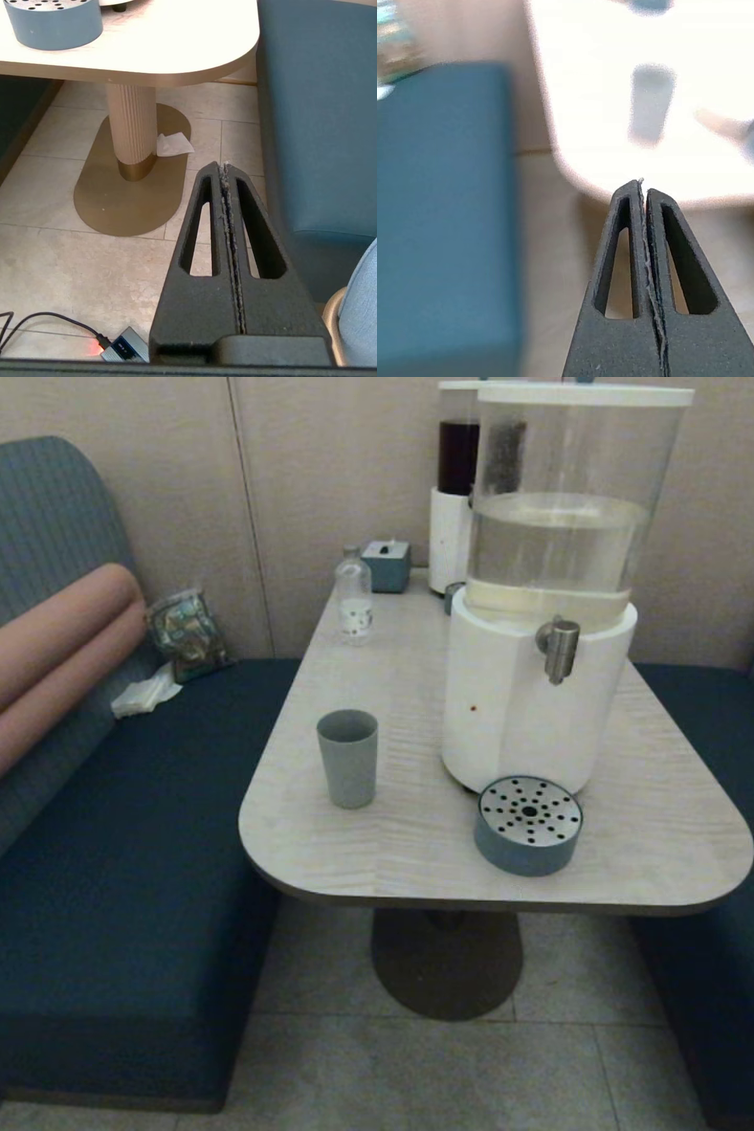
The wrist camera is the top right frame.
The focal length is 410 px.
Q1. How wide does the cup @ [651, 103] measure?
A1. My estimate is 0.057 meters.

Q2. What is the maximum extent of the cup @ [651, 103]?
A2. It's 0.120 meters long.

